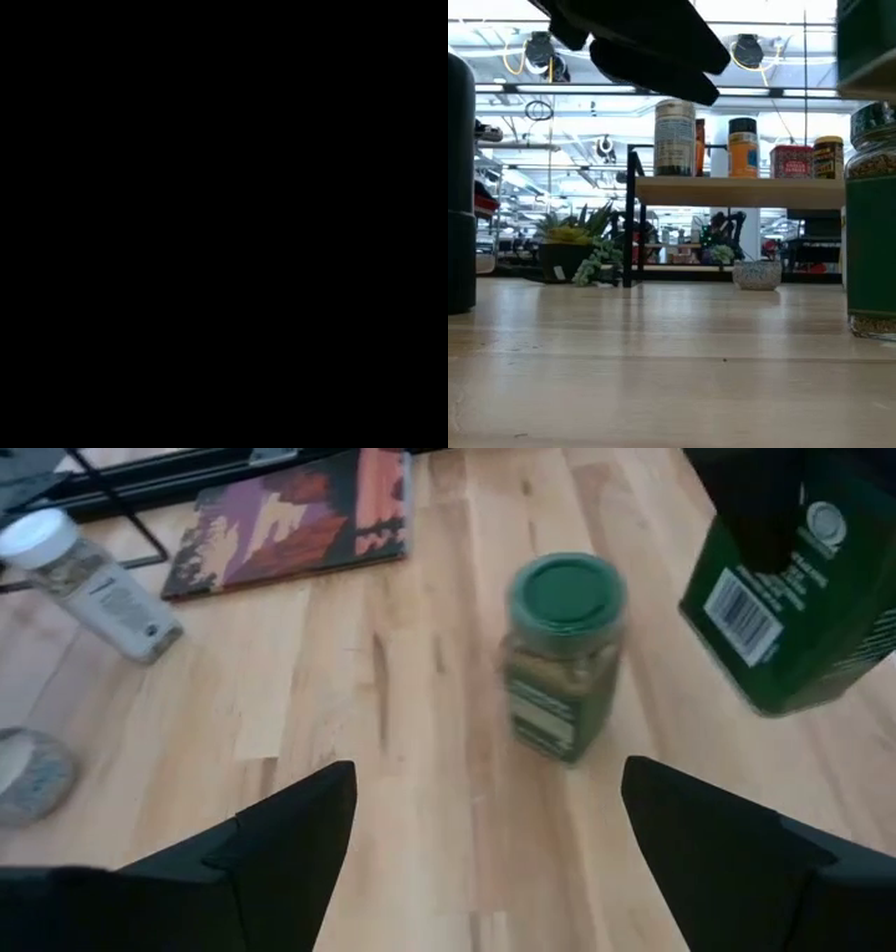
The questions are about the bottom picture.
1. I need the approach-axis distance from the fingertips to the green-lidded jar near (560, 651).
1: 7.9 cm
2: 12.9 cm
1
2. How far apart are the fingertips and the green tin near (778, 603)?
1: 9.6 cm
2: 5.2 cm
1
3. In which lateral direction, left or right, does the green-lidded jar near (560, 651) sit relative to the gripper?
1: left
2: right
2
